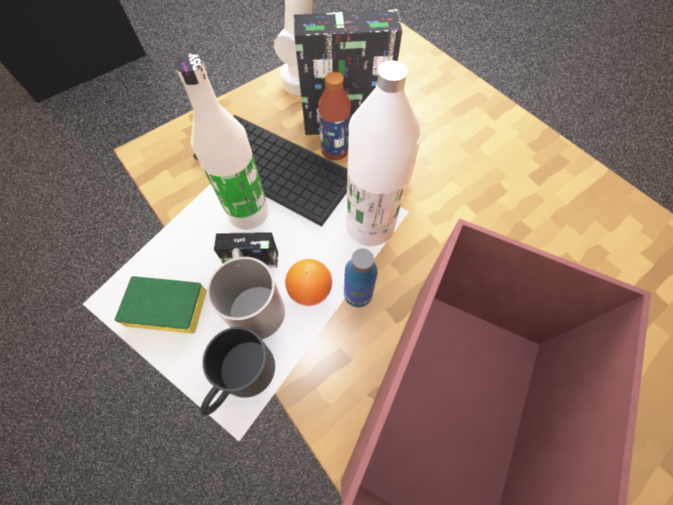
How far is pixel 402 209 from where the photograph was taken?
676 millimetres

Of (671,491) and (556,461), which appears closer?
(556,461)

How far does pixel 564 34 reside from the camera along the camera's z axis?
2239 mm

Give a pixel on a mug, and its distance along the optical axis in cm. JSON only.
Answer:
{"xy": [235, 366], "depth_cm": 54.9}

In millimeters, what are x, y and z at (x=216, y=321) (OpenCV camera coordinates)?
(-190, 110, 584)

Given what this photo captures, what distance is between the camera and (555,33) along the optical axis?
88.33 inches

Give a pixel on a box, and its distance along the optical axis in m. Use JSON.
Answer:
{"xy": [247, 247], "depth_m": 0.564}

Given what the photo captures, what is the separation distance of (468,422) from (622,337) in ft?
0.761

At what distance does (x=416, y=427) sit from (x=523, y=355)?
19.7 centimetres

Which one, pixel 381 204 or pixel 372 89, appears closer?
pixel 381 204

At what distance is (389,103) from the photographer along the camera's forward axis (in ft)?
1.319

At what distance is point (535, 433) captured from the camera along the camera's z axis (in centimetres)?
46.0

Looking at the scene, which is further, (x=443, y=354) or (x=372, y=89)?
(x=372, y=89)

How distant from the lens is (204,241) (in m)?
0.649

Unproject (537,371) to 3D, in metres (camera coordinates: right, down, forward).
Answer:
(0.288, 0.170, 0.527)

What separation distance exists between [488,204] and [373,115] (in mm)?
364

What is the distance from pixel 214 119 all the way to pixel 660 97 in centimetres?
253.4

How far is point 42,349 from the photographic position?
1.399 meters

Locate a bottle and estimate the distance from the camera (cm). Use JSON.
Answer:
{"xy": [360, 278], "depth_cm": 50.0}

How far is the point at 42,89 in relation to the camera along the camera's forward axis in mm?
1968
